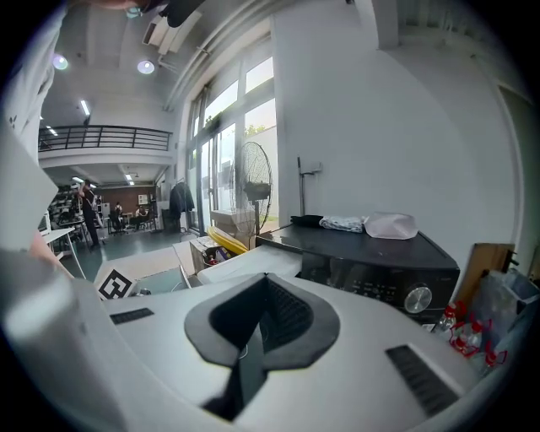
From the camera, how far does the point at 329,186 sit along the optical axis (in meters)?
0.96

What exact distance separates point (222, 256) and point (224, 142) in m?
2.31

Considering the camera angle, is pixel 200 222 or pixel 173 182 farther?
pixel 173 182

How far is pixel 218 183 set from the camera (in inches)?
102.64

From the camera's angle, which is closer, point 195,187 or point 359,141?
point 359,141

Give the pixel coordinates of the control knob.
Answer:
(418, 299)

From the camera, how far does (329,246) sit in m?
0.33

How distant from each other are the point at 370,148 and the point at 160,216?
5.92 m

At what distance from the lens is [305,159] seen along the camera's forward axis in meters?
1.05

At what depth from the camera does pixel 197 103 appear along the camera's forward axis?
341.4cm

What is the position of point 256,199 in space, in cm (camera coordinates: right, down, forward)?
(-10.4, -10.5, 110.1)

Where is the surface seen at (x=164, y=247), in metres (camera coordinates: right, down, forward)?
(-2.332, 0.820, 2.366)

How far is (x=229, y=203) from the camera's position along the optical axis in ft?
7.97

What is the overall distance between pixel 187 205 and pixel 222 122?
87.26 inches

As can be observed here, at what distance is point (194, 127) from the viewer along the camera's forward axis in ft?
11.59

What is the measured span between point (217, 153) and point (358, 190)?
2727mm

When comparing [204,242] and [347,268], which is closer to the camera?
[347,268]

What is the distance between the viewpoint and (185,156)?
3742 millimetres
